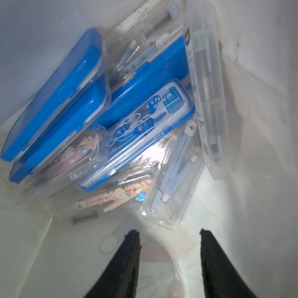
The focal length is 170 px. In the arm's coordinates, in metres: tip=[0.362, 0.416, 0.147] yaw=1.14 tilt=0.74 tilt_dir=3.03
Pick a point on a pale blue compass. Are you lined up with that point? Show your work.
Pale blue compass: at (173, 177)
Going straight down, the gripper lands at: (197, 213)
Offset right in the image ≈ -0.023 m
Offset up in the image ≈ 0.039 m
Image right, in the arm's axes = (cos(yaw), sin(yaw)) = (cos(1.14), sin(1.14)) = (0.418, 0.909)
Image up, in the arm's axes = (-sin(yaw), cos(yaw)) = (-0.909, 0.418)
Move = offset right × image right + offset up × image up = -0.023 × (0.418, 0.909) + 0.039 × (-0.909, 0.418) = (-0.045, -0.005) m
Target = tip + move = (0.362, 0.416) + (-0.045, -0.005) = (0.317, 0.411) m
Distance to move = √((-0.045)² + (-0.005)²) = 0.045 m
Lined up (within 0.02 m)? 0.045 ≥ 0.02, so no
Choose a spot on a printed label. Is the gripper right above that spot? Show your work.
Printed label: at (140, 134)
Going straight down, the gripper lands at: (197, 213)
Offset right in the image ≈ -0.051 m
Offset up in the image ≈ 0.079 m
Image right, in the arm's axes = (cos(yaw), sin(yaw)) = (cos(1.14), sin(1.14)) = (0.418, 0.909)
Image up, in the arm's axes = (-sin(yaw), cos(yaw)) = (-0.909, 0.418)
Move = offset right × image right + offset up × image up = -0.051 × (0.418, 0.909) + 0.079 × (-0.909, 0.418) = (-0.093, -0.013) m
Target = tip + move = (0.362, 0.416) + (-0.093, -0.013) = (0.269, 0.403) m
Distance to move = √((-0.093)² + (-0.013)²) = 0.094 m
Lined up (within 0.02 m)? 0.094 ≥ 0.02, so no
